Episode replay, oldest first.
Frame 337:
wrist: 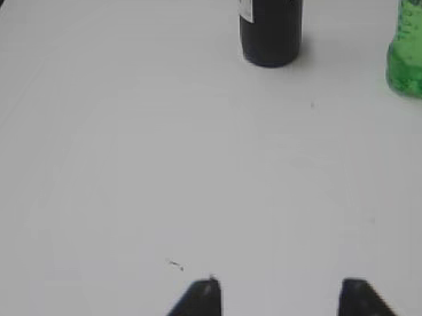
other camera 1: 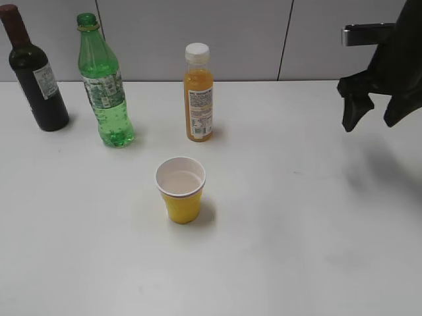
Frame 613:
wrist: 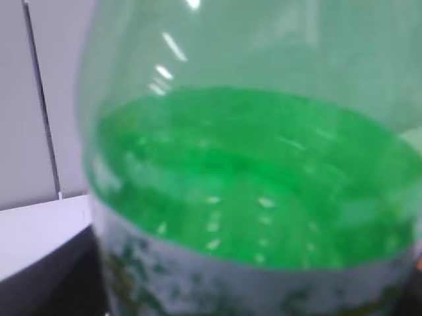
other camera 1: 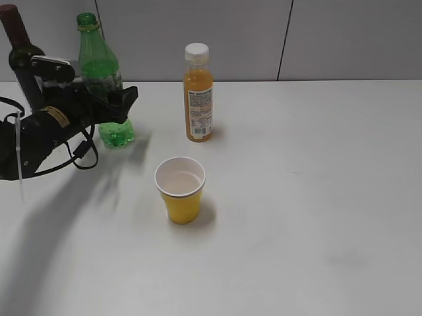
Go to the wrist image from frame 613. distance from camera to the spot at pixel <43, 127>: 25cm
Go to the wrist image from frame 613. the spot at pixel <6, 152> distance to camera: 24cm
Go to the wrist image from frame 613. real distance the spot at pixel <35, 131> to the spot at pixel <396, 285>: 25cm
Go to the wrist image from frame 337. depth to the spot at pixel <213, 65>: 53cm
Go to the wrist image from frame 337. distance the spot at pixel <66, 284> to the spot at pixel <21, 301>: 3cm
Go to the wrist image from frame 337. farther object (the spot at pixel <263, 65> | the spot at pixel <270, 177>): The spot at pixel <263, 65>
